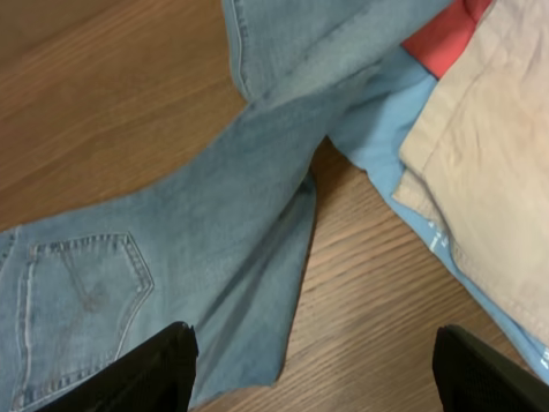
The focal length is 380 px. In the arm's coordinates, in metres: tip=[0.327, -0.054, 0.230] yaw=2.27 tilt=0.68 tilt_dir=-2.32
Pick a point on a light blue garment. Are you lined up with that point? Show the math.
Light blue garment: pixel (369, 133)
Where the gripper would land if it went straight down: (340, 314)
Error right in the picture ~ 0.029 m
Error up in the picture ~ 0.165 m
Picture right, in the arm's axes = (cos(yaw), sin(yaw)) = (cos(2.27), sin(2.27)) = (-0.644, 0.765)
Picture up, in the arm's axes = (-sin(yaw), cos(yaw)) = (-0.765, -0.644)
Move = error right * picture right + error up * picture up = 0.029 * (-0.644, 0.765) + 0.165 * (-0.765, -0.644) = (-0.145, -0.084) m
Target = tip + move = (0.327, -0.054) + (-0.145, -0.084) = (0.182, -0.138) m
Distance to move = sqrt((-0.145)**2 + (-0.084)**2) = 0.168 m
Lined up (within 0.02 m)? 0.168 >= 0.02, so no
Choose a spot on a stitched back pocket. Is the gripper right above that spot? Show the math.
Stitched back pocket: pixel (88, 282)
Where the gripper would land if it went straight down: (340, 314)
Error right in the picture ~ -0.219 m
Error up in the picture ~ 0.024 m
Picture right, in the arm's axes = (cos(yaw), sin(yaw)) = (cos(2.27), sin(2.27)) = (-0.644, 0.765)
Picture up, in the arm's axes = (-sin(yaw), cos(yaw)) = (-0.765, -0.644)
Move = error right * picture right + error up * picture up = -0.219 * (-0.644, 0.765) + 0.024 * (-0.765, -0.644) = (0.123, -0.183) m
Target = tip + move = (0.327, -0.054) + (0.123, -0.183) = (0.450, -0.237) m
Distance to move = sqrt(0.123**2 + (-0.183)**2) = 0.220 m
Lined up (within 0.02 m)? 0.220 >= 0.02, so no
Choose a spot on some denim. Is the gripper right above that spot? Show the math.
Denim: pixel (185, 252)
Where the gripper would land if it went straight down: (340, 314)
Error right in the picture ~ -0.114 m
Error up in the picture ~ 0.045 m
Picture right, in the arm's axes = (cos(yaw), sin(yaw)) = (cos(2.27), sin(2.27)) = (-0.644, 0.765)
Picture up, in the arm's axes = (-sin(yaw), cos(yaw)) = (-0.765, -0.644)
Move = error right * picture right + error up * picture up = -0.114 * (-0.644, 0.765) + 0.045 * (-0.765, -0.644) = (0.039, -0.116) m
Target = tip + move = (0.327, -0.054) + (0.039, -0.116) = (0.366, -0.170) m
Distance to move = sqrt(0.039**2 + (-0.116)**2) = 0.122 m
Lined up (within 0.02 m)? 0.122 >= 0.02, so no
